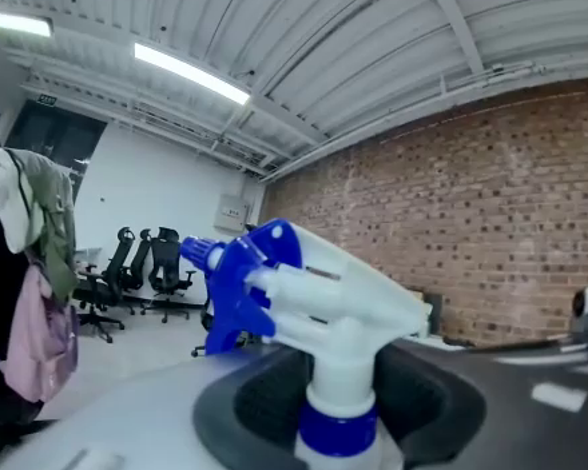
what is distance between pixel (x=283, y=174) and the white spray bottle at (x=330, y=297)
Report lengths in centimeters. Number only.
324.7
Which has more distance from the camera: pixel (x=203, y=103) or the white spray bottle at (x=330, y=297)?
pixel (x=203, y=103)
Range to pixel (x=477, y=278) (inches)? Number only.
33.4
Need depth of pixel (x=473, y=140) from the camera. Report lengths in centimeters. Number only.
99.1
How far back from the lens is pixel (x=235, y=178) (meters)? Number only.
3.410
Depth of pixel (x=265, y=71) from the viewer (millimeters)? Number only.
1671
